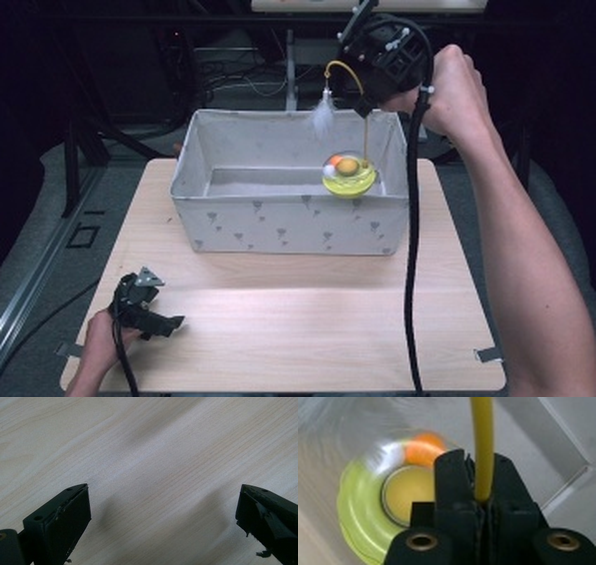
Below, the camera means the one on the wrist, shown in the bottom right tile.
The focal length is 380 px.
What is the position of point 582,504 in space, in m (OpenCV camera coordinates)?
(0.163, 0.028, 0.465)

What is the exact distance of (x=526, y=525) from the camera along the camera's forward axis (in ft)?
0.265

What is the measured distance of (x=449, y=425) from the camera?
51.4cm

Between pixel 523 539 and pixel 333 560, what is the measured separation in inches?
16.70

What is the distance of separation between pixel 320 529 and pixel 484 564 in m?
0.417

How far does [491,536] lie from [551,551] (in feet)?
0.052

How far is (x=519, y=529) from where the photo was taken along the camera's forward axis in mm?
81

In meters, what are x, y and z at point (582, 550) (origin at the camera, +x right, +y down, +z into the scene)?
(0.025, 0.013, 0.072)

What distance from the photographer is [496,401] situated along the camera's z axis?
533 millimetres

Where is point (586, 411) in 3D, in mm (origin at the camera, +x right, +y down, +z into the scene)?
(181, -90, 496)

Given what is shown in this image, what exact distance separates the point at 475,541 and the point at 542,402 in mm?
494

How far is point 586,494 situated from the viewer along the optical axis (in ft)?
1.598

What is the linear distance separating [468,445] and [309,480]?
0.212 meters

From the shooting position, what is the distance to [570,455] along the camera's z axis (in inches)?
21.49

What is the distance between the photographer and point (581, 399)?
0.491 metres

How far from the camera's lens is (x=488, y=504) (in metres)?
0.087

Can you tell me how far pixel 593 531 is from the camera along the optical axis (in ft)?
1.253
